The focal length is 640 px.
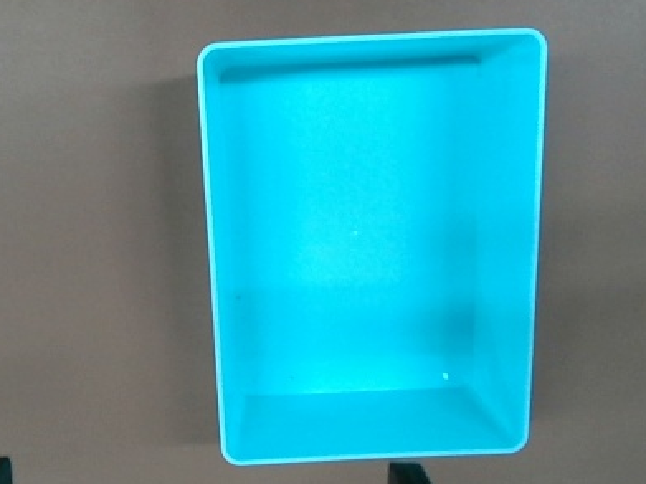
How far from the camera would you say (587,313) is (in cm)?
56.4

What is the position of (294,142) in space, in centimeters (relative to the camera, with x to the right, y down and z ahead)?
(-2.3, -7.8, 50.6)

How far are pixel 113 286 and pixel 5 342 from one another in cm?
10.7

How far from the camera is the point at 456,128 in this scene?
517 millimetres

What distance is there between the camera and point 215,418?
55.2 centimetres

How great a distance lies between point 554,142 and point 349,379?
0.255 metres

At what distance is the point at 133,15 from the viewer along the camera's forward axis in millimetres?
472

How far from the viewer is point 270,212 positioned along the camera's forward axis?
1.693 feet

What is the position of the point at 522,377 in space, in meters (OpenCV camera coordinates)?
(0.142, 0.097, 0.477)

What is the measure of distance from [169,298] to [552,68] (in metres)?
0.355

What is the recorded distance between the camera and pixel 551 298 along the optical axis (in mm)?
559

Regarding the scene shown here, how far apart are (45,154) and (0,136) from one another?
38 mm

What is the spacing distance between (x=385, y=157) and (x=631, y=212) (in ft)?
0.677

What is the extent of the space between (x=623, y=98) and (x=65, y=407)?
52.4 centimetres

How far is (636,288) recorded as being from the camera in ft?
1.846

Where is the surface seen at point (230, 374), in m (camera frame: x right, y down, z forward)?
(-0.072, 0.102, 0.487)

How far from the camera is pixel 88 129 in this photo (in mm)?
486

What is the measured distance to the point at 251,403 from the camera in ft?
1.763
